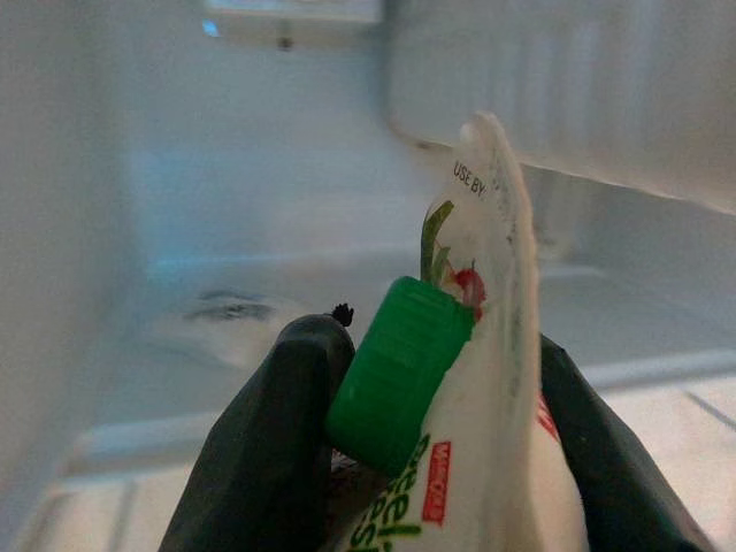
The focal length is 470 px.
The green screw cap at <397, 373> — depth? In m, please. 0.068 m.
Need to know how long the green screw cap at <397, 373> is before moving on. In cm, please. It comes to about 2.8 cm.
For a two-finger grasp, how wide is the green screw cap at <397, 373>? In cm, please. Looks like 1.3 cm.
